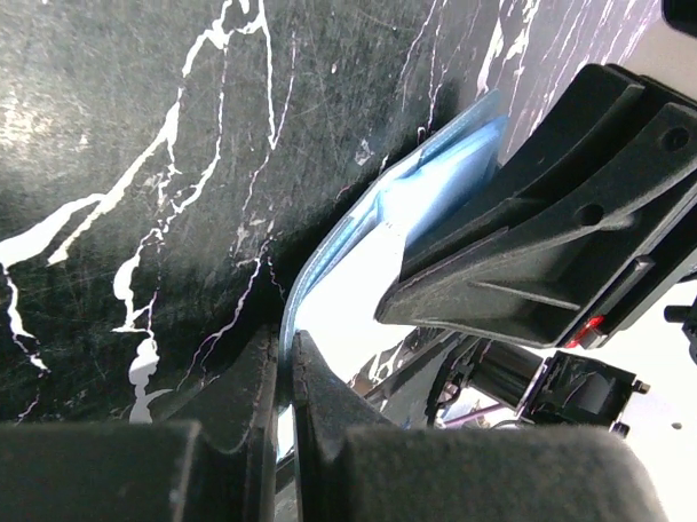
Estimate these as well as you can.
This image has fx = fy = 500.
Question: Give me the range from the camera to the card holder located at <434, 183>. [mm] Roughly is fine. Digits only.
Answer: 189

Question: Compute the lateral displacement of the card holder located at <434, 183> from the center of the fingertips. [mm] Roughly is fine. Digits only. Positive means left.
Answer: -57

